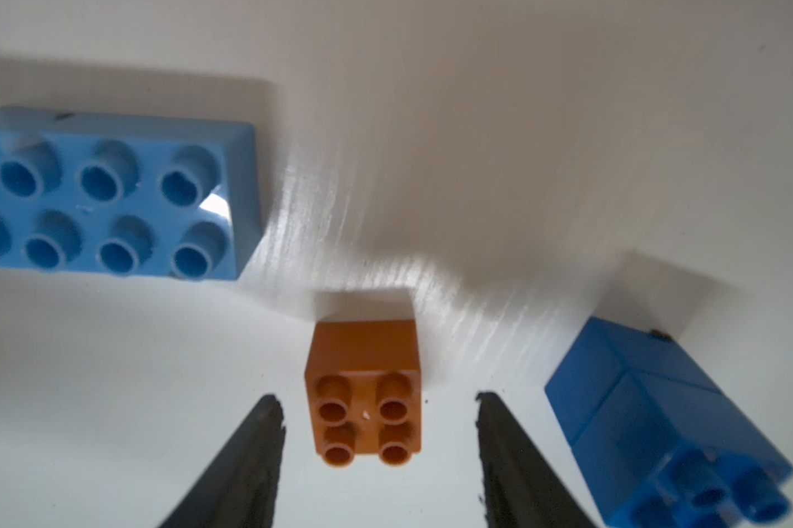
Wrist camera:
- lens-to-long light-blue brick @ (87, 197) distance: 8.0 centimetres
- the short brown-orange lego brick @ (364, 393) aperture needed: 3.1 centimetres
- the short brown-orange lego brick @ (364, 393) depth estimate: 10.3 centimetres
